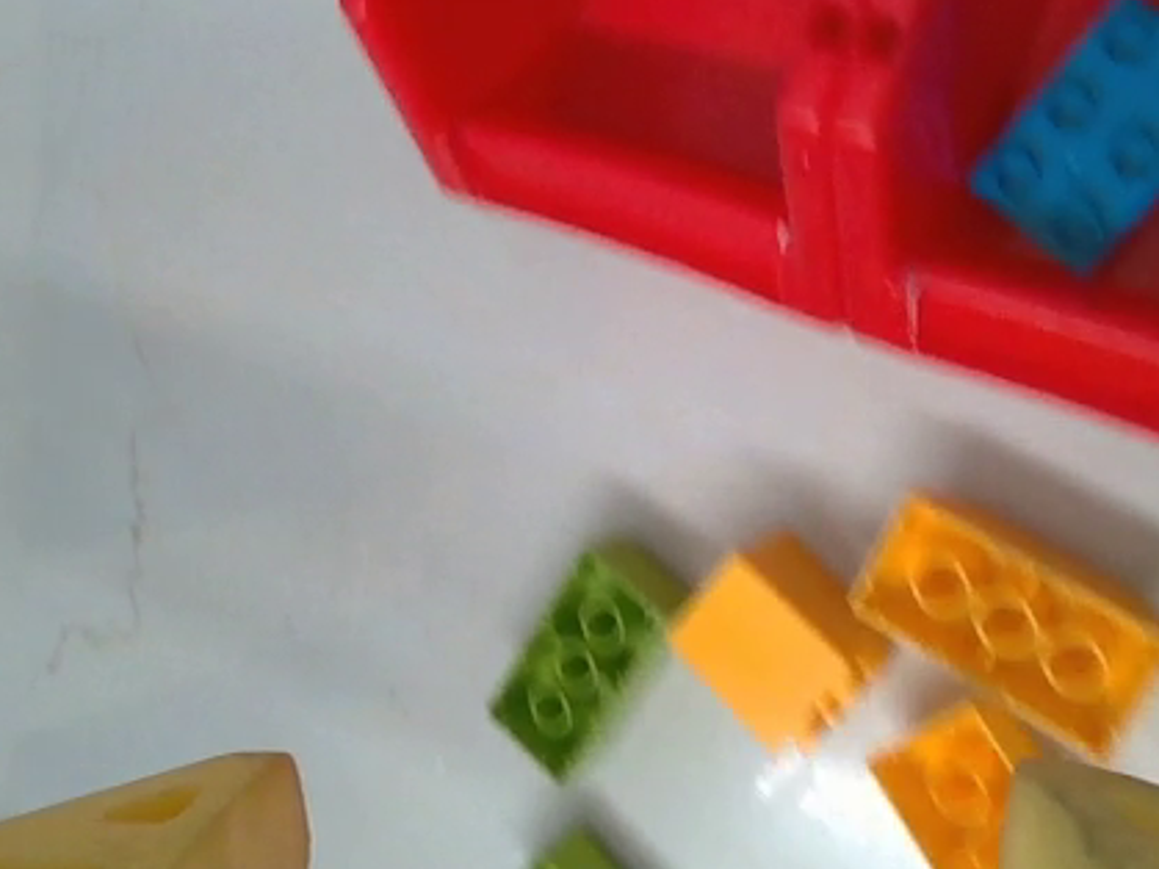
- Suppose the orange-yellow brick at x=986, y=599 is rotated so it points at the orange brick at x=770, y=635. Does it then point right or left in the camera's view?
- left
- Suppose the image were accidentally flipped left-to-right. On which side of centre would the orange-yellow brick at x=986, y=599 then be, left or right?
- left
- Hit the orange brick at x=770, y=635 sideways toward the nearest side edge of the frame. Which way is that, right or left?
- right
